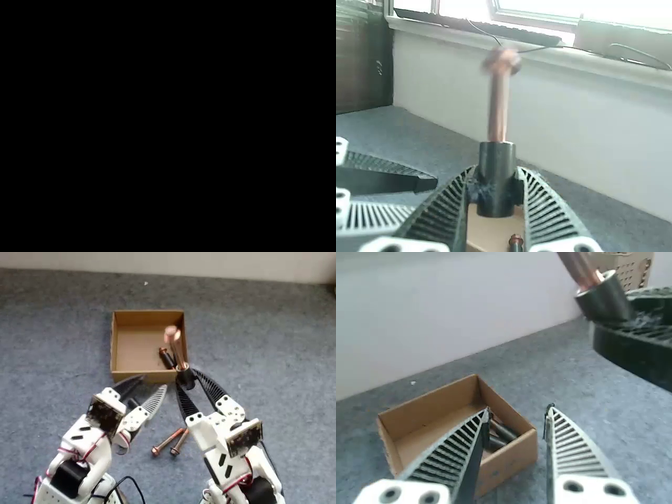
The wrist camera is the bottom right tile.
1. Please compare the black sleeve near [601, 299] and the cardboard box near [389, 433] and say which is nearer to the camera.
the black sleeve
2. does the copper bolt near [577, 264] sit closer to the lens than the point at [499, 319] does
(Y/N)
Y
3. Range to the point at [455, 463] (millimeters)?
roughly 91 millimeters
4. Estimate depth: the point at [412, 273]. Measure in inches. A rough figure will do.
roughly 16 inches
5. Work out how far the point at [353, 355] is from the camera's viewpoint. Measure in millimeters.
roughly 417 millimeters
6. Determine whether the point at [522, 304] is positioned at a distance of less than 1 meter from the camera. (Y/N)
Y
